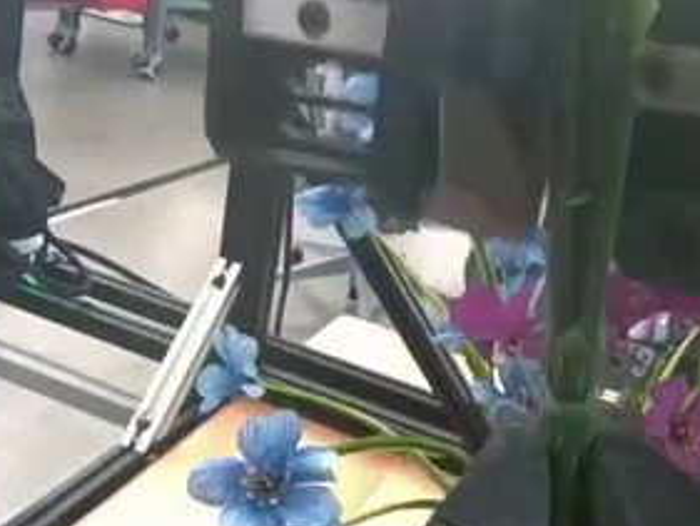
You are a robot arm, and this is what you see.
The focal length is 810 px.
Give an estimate of the distance between pixel (150, 56) and pixel (265, 220). Measure in m.
Answer: 4.2 meters
Could you tell me how far apart pixel (188, 390) and pixel (108, 215) really are, in m?
Answer: 2.6 meters
What is the depth value of pixel (130, 407), in m?
Answer: 2.0 meters
Could you estimate how far pixel (188, 390) is from the camera, in m?
Answer: 0.6 meters
What distance is there between pixel (130, 407) and pixel (135, 502), in m?
Answer: 1.5 meters
